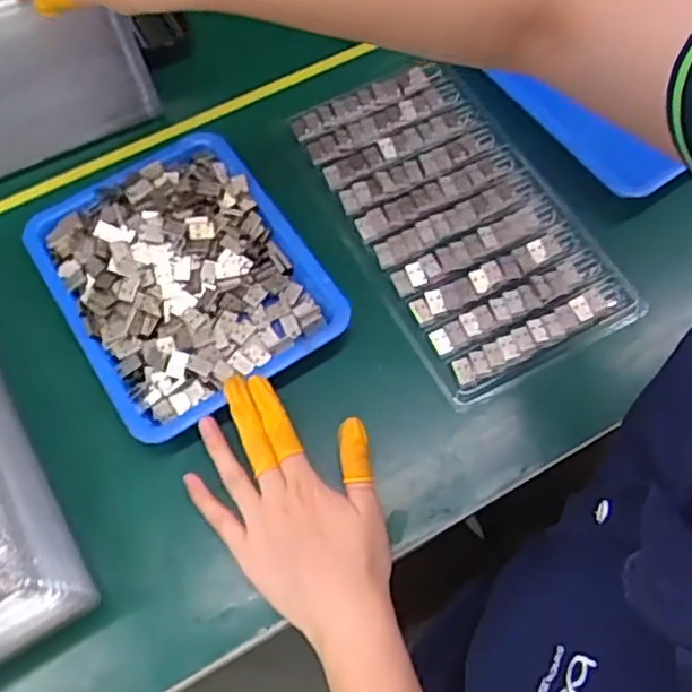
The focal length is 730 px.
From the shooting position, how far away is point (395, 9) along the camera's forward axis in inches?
16.00

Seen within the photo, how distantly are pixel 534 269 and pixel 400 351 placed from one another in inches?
4.70

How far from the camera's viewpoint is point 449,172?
0.575m

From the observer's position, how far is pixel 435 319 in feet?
1.730

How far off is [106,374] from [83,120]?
0.230 m

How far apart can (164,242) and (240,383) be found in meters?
0.130

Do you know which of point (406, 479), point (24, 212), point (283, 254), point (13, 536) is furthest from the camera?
point (24, 212)

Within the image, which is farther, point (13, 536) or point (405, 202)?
point (405, 202)

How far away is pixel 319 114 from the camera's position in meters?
0.600

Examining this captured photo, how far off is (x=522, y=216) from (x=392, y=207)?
10.0 centimetres

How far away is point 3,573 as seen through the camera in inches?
15.73

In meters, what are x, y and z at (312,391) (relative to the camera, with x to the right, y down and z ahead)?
(-0.024, 0.032, 0.513)

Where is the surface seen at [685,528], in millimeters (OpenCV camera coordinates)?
(116, 62, 248)

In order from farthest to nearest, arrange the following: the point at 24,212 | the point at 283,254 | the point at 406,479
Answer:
1. the point at 24,212
2. the point at 283,254
3. the point at 406,479

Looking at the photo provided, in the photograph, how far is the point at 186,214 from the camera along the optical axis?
0.534 meters

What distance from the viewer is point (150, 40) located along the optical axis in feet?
2.040

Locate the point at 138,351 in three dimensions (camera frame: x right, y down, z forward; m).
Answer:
(-0.147, 0.004, 0.514)

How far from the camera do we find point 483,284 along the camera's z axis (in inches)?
21.11

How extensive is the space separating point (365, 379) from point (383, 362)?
0.018 metres

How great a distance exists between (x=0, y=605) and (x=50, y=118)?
37.5cm

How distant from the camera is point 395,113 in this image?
60.2 centimetres

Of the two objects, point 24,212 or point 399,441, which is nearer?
point 399,441

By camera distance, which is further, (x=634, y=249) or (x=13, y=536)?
(x=634, y=249)
